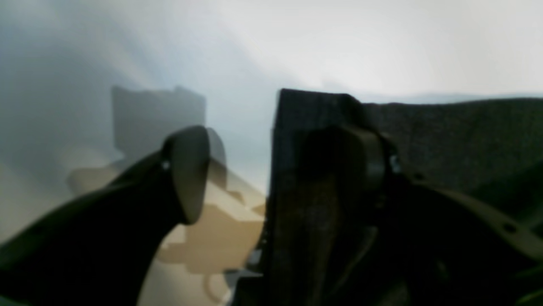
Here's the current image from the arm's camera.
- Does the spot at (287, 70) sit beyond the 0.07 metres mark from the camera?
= yes
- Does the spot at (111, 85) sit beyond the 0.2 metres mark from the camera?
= no
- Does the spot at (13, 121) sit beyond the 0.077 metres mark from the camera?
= yes
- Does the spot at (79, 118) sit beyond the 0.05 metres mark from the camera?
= yes
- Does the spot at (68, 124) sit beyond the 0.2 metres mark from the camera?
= no
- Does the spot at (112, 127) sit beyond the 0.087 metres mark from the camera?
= yes
